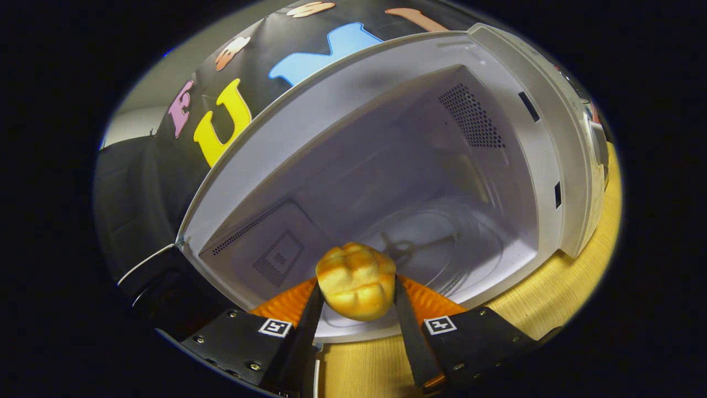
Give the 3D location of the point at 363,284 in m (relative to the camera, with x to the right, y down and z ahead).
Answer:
(0.006, 0.065, 0.109)

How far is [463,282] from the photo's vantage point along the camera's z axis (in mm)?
131

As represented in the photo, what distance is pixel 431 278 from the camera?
0.550 feet

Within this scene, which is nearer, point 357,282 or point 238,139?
point 238,139

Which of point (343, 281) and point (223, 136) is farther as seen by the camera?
point (223, 136)

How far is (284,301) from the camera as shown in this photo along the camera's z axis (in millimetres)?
93

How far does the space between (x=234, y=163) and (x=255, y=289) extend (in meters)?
0.146

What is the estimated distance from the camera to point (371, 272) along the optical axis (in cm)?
11.3

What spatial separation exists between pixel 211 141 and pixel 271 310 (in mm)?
624

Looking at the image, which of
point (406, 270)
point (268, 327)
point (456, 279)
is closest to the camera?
point (268, 327)

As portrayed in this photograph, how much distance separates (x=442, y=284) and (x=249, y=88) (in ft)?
2.143

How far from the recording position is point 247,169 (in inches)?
3.19

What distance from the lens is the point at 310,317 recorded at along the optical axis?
0.082 meters

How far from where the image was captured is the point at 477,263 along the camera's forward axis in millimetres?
140

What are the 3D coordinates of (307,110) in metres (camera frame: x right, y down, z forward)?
(-0.020, -0.045, 0.069)

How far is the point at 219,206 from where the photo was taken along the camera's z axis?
0.298ft

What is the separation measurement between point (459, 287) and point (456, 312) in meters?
0.073
